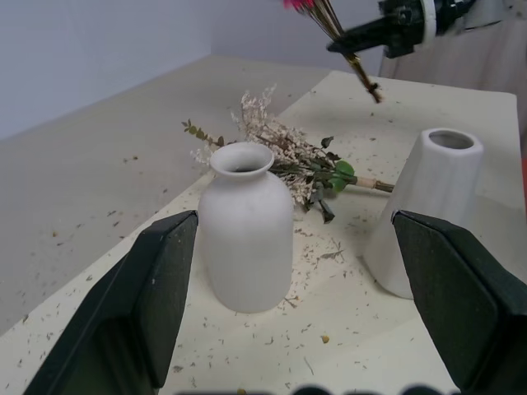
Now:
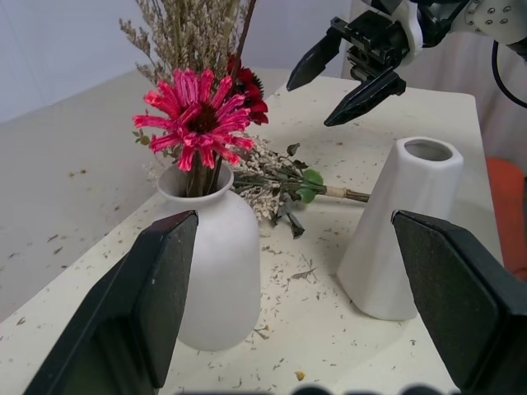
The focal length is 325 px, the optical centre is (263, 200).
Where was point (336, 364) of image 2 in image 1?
[358, 332]
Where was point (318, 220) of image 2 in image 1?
[348, 208]
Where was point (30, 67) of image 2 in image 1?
[90, 65]
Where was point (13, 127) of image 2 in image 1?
[75, 118]
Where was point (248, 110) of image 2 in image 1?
moved
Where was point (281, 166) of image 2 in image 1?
[315, 157]
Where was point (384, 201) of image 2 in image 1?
[407, 189]
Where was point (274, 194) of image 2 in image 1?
[308, 182]
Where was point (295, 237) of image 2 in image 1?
[325, 222]
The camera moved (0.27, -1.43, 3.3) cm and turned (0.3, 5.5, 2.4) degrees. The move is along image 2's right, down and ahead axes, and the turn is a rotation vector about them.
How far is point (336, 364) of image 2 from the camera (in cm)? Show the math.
Same point in image 1: (358, 332)
Lens distortion: small
With the camera's turn undone = (358, 332) rotated by (-0.3, -5.5, -2.4) degrees = (330, 327)
Disparity in y = 327 - 364 = -37 px
Pixels from centre = 327 - 200 = 127 px
Depth = (focal length × move down - pixels from centre × move ahead) / disparity = (325 × (-1.43) - 127 × 3.3) / (-37) = (-464.75 - 419.1) / (-37) = -883.85 / (-37) = 23.9 cm
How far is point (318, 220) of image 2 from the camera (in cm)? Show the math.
Same point in image 1: (348, 208)
Lens distortion: small
With the camera's turn undone = (348, 208) rotated by (-0.3, -5.5, -2.4) degrees = (316, 207)
Disparity in y = 207 - 220 = -13 px
Pixels from centre = 207 - 200 = 7 px
Depth = (focal length × move down - pixels from centre × move ahead) / disparity = (325 × (-1.43) - 7 × 3.3) / (-13) = (-464.75 - 23.1) / (-13) = -487.85 / (-13) = 37.5 cm
